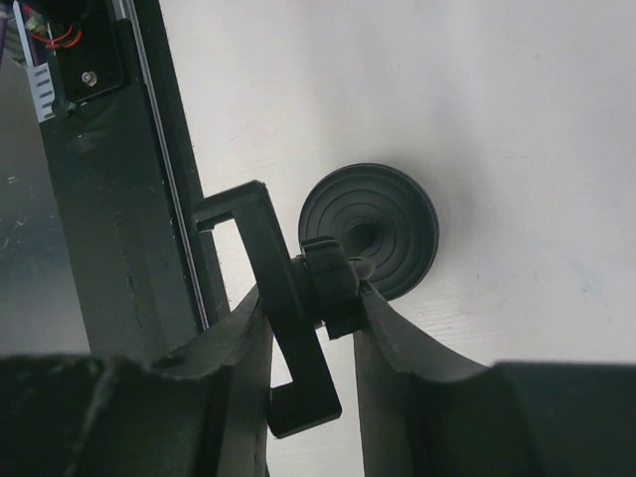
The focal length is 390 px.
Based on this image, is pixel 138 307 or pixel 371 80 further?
pixel 138 307

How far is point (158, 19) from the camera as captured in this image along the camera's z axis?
370mm

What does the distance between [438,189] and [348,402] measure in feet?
0.668

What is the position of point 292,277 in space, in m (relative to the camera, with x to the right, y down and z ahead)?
(-0.008, 0.010, 0.118)

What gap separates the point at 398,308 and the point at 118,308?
27.8cm

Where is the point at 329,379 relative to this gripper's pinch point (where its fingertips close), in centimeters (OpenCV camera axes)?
(0.4, 2.4, -3.1)

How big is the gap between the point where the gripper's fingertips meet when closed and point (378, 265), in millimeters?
170

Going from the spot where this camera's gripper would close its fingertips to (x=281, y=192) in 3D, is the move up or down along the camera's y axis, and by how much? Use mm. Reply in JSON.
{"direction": "up", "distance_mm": 64}

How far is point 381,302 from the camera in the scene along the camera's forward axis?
0.117 meters

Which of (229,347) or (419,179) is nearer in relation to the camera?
(229,347)

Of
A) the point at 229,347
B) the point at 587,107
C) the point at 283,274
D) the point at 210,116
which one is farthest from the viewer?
the point at 210,116

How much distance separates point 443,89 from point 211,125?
20.9 centimetres

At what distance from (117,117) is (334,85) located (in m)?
0.218

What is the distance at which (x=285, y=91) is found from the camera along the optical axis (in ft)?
1.130

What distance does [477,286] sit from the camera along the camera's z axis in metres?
0.317

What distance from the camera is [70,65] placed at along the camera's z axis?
381 millimetres

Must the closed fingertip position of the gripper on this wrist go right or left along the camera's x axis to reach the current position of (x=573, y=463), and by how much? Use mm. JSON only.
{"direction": "right", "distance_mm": 21}

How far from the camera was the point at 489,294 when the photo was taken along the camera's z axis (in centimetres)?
31.6

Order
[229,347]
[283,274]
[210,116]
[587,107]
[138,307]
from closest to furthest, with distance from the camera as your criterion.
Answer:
[229,347] → [283,274] → [587,107] → [210,116] → [138,307]

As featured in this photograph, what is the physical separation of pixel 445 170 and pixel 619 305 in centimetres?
16.8

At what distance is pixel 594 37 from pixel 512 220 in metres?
0.147

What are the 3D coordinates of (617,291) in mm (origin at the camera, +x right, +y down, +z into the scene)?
(229, 37, 295)

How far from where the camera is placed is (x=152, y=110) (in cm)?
37.6

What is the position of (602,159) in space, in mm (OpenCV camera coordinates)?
(216, -64, 292)

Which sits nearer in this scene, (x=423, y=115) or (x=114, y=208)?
(x=423, y=115)

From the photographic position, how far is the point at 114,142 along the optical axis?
382mm

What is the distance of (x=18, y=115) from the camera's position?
40.9cm
